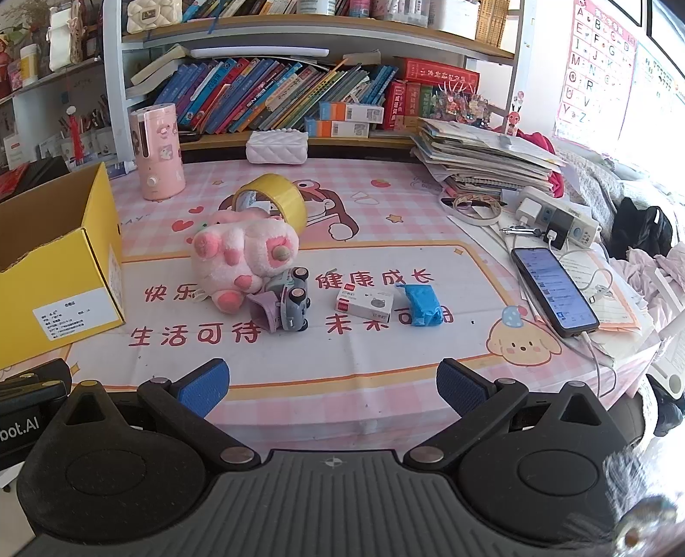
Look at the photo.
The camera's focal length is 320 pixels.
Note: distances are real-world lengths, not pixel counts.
the point at (116, 49) ↔ the point at (452, 341) distance	808 millimeters
the point at (336, 188) ↔ the point at (271, 242) distance	294 millimeters
the point at (217, 235) ↔ the point at (309, 172) distance	376 millimeters
lens-to-point at (452, 341) distance	299 millimeters
the point at (336, 188) z-depth	546 millimeters
camera-to-point at (217, 235) distance	267 millimeters
depth excess of the point at (309, 172) over the point at (160, 226)	184 millimeters
